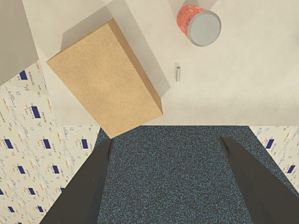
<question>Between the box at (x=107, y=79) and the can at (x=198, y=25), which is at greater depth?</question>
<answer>The more distant is the box.</answer>
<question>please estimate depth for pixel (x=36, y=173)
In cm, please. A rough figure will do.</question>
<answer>Roughly 162 cm from the viewpoint.</answer>
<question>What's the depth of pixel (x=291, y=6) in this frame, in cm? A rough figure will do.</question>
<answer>It's 41 cm away.</answer>
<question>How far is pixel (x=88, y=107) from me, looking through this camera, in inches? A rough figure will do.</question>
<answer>Looks like 17 in.</answer>
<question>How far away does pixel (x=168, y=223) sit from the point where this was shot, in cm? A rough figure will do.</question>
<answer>69 cm, roughly.</answer>
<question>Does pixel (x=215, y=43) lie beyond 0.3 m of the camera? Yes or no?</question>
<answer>yes</answer>
